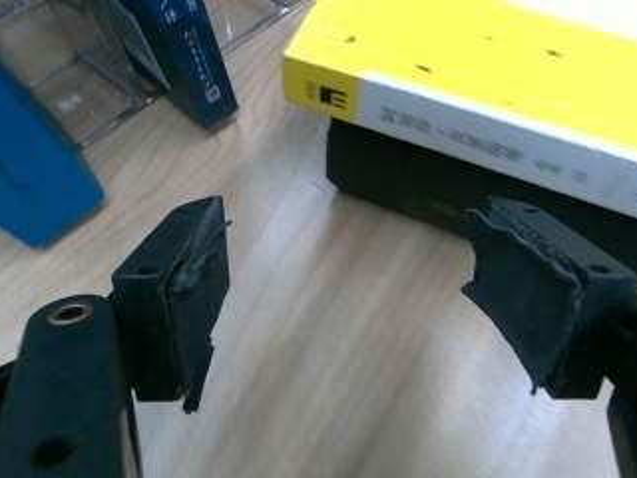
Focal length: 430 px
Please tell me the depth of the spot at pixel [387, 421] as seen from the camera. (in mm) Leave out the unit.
115
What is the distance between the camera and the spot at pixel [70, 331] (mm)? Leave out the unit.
63
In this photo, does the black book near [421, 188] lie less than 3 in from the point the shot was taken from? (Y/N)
N
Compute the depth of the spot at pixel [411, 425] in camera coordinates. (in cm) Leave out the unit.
11.4
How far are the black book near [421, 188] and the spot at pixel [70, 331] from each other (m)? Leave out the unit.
0.099
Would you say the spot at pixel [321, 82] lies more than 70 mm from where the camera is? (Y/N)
Y
